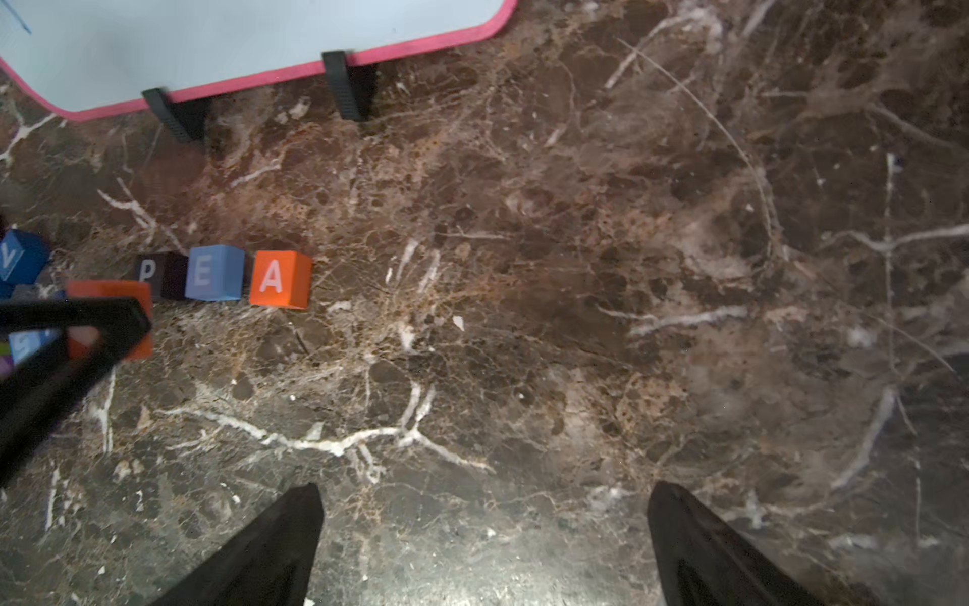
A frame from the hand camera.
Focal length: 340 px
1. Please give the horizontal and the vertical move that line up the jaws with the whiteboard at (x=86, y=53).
That's 249 millimeters to the left and 128 millimeters up.
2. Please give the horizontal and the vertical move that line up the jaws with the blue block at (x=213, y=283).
That's 165 millimeters to the left and 9 millimeters up.
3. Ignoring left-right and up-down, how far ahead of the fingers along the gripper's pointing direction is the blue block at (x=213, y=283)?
130 millimeters in the pointing direction.
